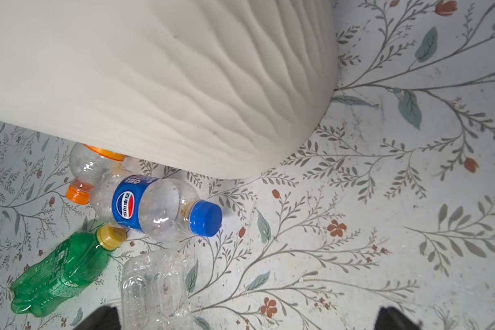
Prompt: If the blue-capped bottle near (159, 207) were slid straight toward the green bottle near (55, 280), would it move right or left across the image?
A: left
B: right
Response: A

Prompt: If the camera image were mistakenly flipped horizontally, would the green bottle near (55, 280) appear to the right or left of the gripper?
A: right
B: left
Response: A

Prompt: Which way, left or right, should you tell someone standing in front of the camera and facing it to turn so the blue-capped bottle near (159, 207) is straight ahead?
A: left
B: right
Response: B

Prompt: Measuring x from the photo's centre, increasing to the left, is the orange cap near (77, 195)'s horizontal error negative or positive?
A: positive
B: negative
Response: A

Prompt: Taking image rows numbered from the bottom, is the row of the green bottle near (55, 280) minus the row of the blue-capped bottle near (159, 207) positive or negative?
A: negative
B: positive
Response: A

